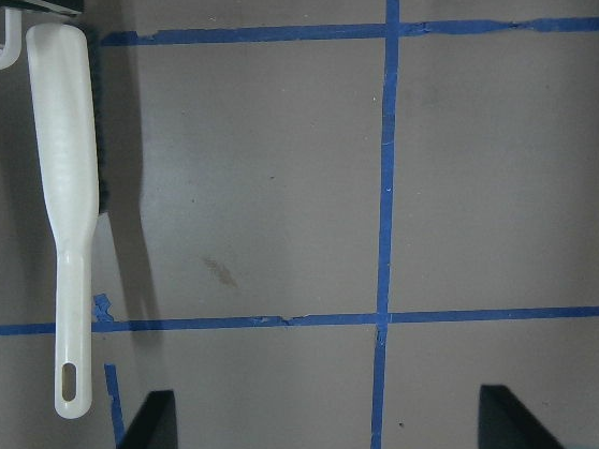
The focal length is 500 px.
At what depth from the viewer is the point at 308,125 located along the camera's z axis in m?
0.39

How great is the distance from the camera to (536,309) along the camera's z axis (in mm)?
447

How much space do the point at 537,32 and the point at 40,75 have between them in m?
0.35

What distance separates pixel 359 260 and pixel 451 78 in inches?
6.41

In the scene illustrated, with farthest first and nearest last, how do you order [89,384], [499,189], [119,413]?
[119,413] > [499,189] > [89,384]

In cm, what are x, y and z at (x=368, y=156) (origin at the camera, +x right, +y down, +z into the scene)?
(5.5, -5.4, 40.0)

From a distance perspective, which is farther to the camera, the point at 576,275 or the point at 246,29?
the point at 576,275

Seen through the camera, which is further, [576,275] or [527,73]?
[576,275]

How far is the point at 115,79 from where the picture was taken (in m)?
0.38

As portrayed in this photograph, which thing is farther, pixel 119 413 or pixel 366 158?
pixel 119 413

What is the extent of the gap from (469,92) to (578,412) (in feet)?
1.07

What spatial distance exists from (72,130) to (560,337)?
0.44 m

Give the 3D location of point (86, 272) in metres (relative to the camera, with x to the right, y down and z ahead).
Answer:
(-0.153, 0.035, 0.355)

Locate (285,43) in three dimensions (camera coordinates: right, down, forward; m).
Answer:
(-0.011, -0.136, 0.372)

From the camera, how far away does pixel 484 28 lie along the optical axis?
1.227ft

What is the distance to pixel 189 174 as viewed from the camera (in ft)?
1.31

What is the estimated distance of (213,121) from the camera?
1.271 ft

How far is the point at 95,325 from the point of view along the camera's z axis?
17.19 inches

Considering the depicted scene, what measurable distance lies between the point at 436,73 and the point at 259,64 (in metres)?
0.14

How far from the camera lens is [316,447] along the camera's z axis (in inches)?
19.04

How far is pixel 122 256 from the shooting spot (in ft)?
1.37

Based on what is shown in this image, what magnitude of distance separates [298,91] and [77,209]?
0.603ft

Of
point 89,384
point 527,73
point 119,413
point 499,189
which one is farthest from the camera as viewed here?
point 119,413
